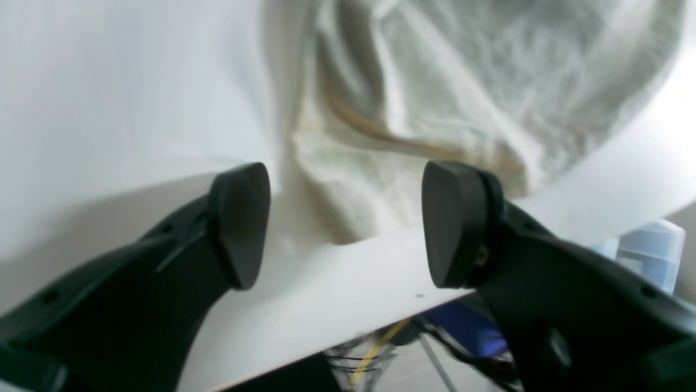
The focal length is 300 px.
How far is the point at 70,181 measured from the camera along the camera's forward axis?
103mm

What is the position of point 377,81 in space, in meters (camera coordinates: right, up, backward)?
(0.011, 0.054, -0.135)

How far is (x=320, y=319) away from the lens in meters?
0.137

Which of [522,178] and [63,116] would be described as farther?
[522,178]

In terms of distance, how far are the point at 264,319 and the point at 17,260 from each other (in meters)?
0.088

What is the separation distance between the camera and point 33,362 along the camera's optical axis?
4.3cm

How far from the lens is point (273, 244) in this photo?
12.8cm

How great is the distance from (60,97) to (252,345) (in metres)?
0.118

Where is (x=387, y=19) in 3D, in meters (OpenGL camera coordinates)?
(0.016, 0.082, -0.135)

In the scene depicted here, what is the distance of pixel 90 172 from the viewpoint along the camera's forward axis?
10.5 cm

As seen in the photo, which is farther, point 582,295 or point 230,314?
point 230,314

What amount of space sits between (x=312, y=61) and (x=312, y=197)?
0.192 ft

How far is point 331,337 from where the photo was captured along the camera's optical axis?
14.0 centimetres

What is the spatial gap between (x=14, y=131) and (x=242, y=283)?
94mm

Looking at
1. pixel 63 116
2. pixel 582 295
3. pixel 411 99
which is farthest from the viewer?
pixel 411 99

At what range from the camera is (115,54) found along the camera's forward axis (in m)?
0.105

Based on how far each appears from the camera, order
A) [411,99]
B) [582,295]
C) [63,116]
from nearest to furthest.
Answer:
[582,295], [63,116], [411,99]

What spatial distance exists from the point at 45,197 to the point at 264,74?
0.292 ft

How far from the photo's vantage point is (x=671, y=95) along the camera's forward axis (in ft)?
0.687

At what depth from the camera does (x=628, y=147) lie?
201 mm

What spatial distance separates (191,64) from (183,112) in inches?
0.73

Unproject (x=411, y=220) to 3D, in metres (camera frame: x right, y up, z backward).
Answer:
(0.028, -0.011, -0.146)
